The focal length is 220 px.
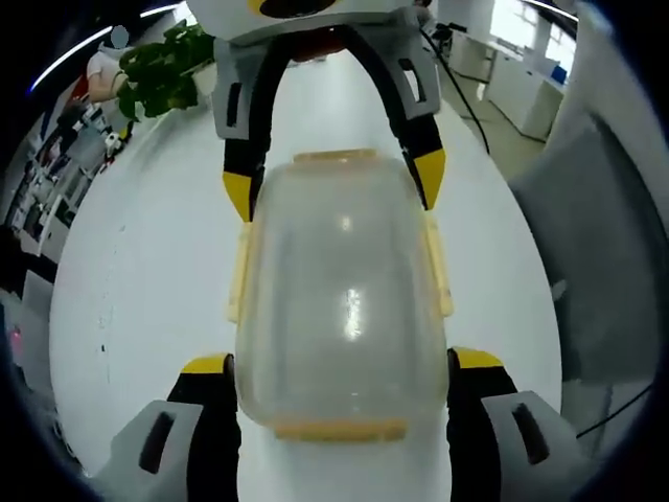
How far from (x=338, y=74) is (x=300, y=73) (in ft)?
0.35

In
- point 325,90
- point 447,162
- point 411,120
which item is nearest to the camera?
point 411,120

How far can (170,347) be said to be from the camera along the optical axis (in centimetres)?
16.2

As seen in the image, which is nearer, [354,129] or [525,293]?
[525,293]

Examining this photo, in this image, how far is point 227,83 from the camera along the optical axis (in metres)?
0.09

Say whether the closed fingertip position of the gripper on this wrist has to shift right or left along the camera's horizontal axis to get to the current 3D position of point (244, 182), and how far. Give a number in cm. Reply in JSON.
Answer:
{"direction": "left", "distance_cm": 6.1}

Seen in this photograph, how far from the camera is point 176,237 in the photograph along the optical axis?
220 mm

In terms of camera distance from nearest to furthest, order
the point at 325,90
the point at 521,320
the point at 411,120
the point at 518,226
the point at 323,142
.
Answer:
1. the point at 411,120
2. the point at 521,320
3. the point at 518,226
4. the point at 323,142
5. the point at 325,90

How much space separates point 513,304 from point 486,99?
3080mm

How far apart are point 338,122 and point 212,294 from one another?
0.28 m

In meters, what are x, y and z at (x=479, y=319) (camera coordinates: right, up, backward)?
(0.122, -0.060, -0.161)

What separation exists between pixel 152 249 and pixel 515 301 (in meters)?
0.43

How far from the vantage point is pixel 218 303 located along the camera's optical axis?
0.598 ft

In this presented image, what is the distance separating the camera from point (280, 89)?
38.0 centimetres

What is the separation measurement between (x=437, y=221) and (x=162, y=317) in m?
0.31

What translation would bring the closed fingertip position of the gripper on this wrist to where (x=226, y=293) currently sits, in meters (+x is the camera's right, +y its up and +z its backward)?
(-0.105, 0.011, -0.062)

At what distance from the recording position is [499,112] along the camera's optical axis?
1704mm

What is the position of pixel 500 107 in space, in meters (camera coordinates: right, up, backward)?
(1.882, 1.695, -1.666)

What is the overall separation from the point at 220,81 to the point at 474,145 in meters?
0.33

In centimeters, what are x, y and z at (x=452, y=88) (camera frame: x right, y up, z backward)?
(137.3, 200.0, -191.0)

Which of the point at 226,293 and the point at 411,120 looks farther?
the point at 226,293

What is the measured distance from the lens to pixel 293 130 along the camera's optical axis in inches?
11.43

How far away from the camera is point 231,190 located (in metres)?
0.14

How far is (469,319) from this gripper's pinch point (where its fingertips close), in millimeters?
121

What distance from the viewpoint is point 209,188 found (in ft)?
0.82

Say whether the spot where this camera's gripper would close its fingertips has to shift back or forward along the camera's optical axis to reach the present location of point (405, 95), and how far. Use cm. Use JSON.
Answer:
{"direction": "back", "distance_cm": 2.8}

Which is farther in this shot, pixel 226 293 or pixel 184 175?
pixel 184 175
